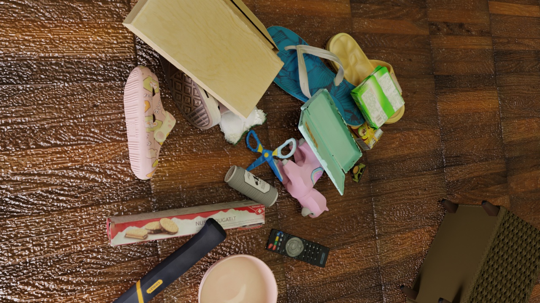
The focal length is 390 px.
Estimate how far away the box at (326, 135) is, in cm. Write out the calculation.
Opposite edges: (320, 89), (342, 194)
Real size across the line of sight ≈ 22.1 cm
Size in the image = √((342 − 320)² + (194 − 89)²) = 107 px
Depth = focal length × real size / size in the image = 390 × 22.1 / 107 = 80.6 cm
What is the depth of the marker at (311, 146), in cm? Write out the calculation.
Opposite edges: (298, 124), (327, 170)
Real size across the line of sight ≈ 12.0 cm
Size in the image = √((327 − 298)² + (170 − 124)²) = 54 px
Depth = focal length × real size / size in the image = 390 × 12.0 / 54 = 86.7 cm
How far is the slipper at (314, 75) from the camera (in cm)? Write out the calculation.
Opposite edges: (267, 29), (364, 121)
Real size across the line of sight ≈ 28.5 cm
Size in the image = √((364 − 267)² + (121 − 29)²) = 134 px
Depth = focal length × real size / size in the image = 390 × 28.5 / 134 = 82.9 cm
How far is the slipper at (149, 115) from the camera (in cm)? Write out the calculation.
Opposite edges: (139, 65), (151, 177)
Real size across the line of sight ≈ 19.8 cm
Size in the image = √((151 − 139)² + (177 − 65)²) = 113 px
Depth = focal length × real size / size in the image = 390 × 19.8 / 113 = 68.3 cm
